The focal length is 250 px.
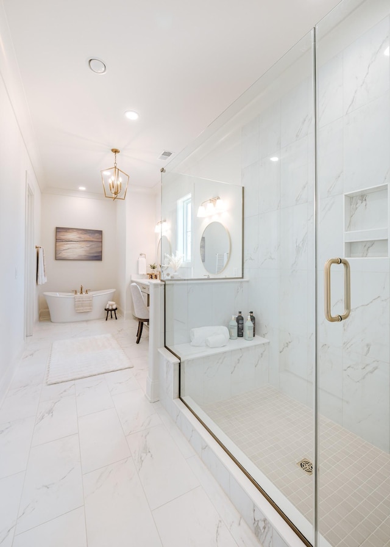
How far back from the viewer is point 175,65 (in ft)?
6.85

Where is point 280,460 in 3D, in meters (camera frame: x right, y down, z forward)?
(0.44, 0.95, 1.28)

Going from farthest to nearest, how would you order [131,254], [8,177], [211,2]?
1. [131,254]
2. [8,177]
3. [211,2]

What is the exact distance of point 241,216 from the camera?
6.84 feet

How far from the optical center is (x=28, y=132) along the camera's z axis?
3029 millimetres

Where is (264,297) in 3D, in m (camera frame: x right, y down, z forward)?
(0.52, 0.17, 1.86)

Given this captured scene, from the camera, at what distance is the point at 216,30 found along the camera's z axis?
5.82 feet

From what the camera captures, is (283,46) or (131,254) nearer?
(283,46)

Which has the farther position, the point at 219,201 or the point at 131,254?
the point at 131,254

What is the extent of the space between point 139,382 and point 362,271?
219 centimetres

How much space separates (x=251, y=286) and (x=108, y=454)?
4.84 ft

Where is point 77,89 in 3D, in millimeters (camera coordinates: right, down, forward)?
(-1119, -1752, 2391)

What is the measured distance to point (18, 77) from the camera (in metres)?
2.22

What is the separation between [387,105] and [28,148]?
151 inches

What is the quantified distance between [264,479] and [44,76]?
336 centimetres

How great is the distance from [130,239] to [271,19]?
4197mm

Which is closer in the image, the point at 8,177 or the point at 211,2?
the point at 211,2

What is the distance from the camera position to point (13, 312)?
8.55 feet

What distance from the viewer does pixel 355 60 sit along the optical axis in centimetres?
131

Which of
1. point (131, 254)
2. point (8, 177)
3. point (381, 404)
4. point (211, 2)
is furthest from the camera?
point (131, 254)

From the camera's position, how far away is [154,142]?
3.44 m

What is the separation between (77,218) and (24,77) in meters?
3.89

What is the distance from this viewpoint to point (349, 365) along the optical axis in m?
1.22
